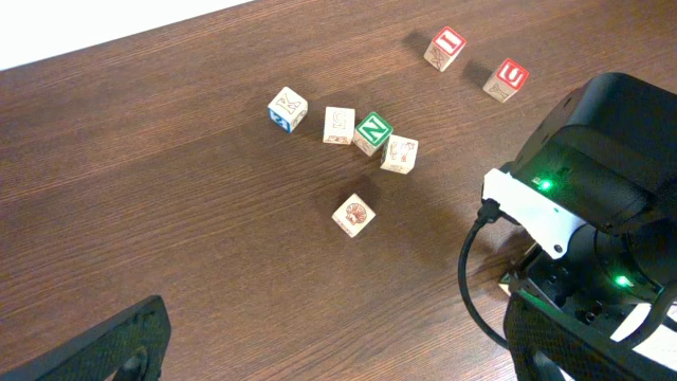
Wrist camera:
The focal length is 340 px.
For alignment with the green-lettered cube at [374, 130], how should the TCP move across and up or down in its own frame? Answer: 1.4 inches to the right, 1.1 inches down
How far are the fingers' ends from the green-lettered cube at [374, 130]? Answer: 11.1 inches
